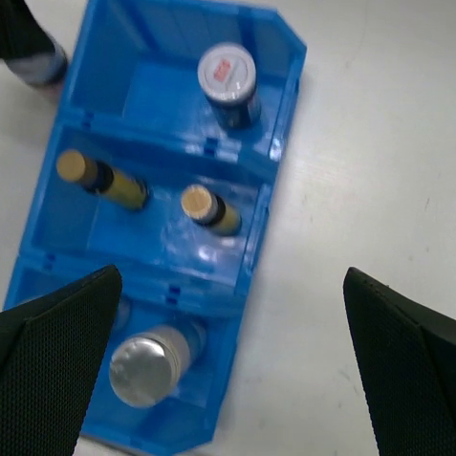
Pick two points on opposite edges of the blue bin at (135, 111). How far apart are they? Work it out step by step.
Real span ≈ 24.3 cm
Opposite edges: (36, 189), (260, 244)
Apparent span = √((260 − 36)² + (244 − 189)²) = 231 px
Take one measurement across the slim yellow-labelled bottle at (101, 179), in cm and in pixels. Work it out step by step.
Real span ≈ 3.1 cm
Opposite edges: (95, 193), (108, 165)
Apparent span = √((108 − 95)² + (193 − 165)²) = 31 px
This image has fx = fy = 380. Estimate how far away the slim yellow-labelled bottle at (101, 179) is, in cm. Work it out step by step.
Distance from the camera = focal length × real span ÷ apparent span = 380 × 3.1 ÷ 31 = 38.0 cm
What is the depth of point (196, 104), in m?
0.491
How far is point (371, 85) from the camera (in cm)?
47.2
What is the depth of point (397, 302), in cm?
10.4
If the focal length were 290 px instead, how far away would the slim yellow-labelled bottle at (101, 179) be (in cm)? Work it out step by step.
Distance from the camera = focal length × real span ÷ apparent span = 290 × 3.1 ÷ 31 = 29.0 cm
